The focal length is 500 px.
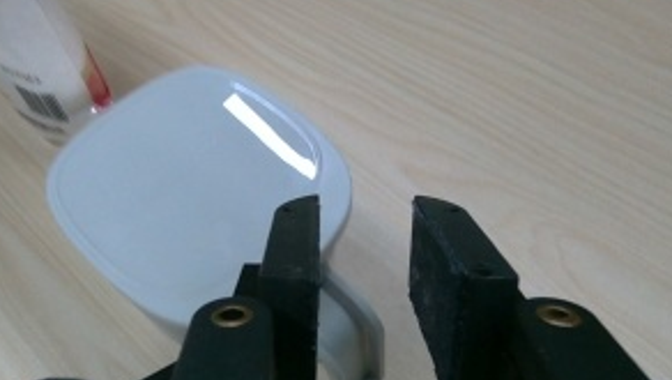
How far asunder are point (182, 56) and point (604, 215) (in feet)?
0.902

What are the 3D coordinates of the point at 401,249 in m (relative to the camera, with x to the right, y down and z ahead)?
(0.034, 0.031, 0.257)

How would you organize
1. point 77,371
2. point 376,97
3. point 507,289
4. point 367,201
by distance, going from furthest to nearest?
point 376,97
point 367,201
point 77,371
point 507,289

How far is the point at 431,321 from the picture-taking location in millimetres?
88

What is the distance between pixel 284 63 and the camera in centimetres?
33.1

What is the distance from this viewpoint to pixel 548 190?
27.4 centimetres

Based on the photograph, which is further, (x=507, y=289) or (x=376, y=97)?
(x=376, y=97)

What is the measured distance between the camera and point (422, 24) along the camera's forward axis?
348 millimetres

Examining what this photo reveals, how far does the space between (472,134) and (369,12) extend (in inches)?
4.86

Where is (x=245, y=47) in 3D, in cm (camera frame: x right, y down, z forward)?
(-6.2, -9.6, 34.0)

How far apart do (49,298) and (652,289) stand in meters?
0.298

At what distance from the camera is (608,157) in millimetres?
284

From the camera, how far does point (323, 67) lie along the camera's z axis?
0.327 metres

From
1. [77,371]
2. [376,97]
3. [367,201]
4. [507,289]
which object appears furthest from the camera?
[376,97]

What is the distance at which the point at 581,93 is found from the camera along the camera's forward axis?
310 millimetres

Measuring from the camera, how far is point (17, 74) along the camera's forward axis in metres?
0.238

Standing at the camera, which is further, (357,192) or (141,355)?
(357,192)

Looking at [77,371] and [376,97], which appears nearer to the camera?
[77,371]

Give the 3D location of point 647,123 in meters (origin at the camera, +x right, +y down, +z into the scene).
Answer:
(0.183, -0.039, 0.297)

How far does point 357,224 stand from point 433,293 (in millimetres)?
178

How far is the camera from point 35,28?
0.224m

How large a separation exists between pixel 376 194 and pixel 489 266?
0.650ft

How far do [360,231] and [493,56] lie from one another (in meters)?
0.155
